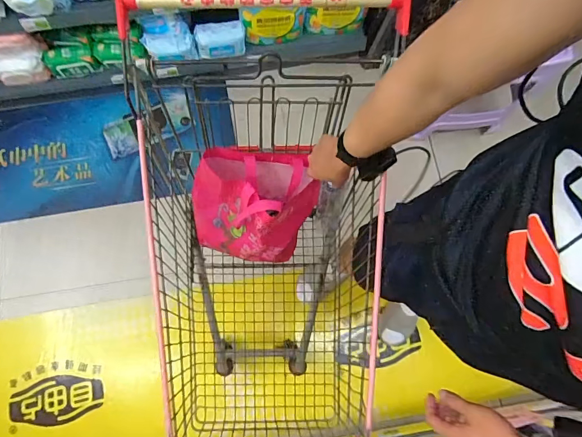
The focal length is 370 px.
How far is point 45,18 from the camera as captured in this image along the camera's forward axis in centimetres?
103.1

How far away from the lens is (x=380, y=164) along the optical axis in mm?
626

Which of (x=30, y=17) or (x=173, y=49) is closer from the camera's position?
(x=30, y=17)

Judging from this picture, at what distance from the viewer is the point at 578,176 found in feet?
0.841

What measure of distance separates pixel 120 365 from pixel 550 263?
4.407ft

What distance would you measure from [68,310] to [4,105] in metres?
0.816

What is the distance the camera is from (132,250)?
138.3 centimetres

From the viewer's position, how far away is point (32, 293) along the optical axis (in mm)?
1255

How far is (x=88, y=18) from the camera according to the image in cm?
110.1

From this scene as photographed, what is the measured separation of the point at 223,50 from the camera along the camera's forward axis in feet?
4.242

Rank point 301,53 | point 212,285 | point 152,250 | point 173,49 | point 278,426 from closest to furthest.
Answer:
point 152,250 → point 278,426 → point 212,285 → point 173,49 → point 301,53

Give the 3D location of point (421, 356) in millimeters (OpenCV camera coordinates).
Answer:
(455, 486, 1332)

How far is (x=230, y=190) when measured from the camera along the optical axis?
79.3cm

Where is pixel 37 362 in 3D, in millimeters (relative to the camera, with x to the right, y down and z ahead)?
(-887, 502, 1206)

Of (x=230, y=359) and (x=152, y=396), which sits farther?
(x=152, y=396)

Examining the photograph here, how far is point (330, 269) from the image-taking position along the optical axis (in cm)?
98.8

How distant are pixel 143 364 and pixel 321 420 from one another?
2.462 feet

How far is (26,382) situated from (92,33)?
47.91 inches

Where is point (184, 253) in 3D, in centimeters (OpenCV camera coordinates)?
(-25.5, 8.3, 85.0)

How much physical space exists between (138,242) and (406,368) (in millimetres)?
1097

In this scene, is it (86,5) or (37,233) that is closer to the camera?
(86,5)

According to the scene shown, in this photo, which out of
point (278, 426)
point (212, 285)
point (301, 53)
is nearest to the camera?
point (278, 426)

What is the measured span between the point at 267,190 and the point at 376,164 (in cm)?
32.3
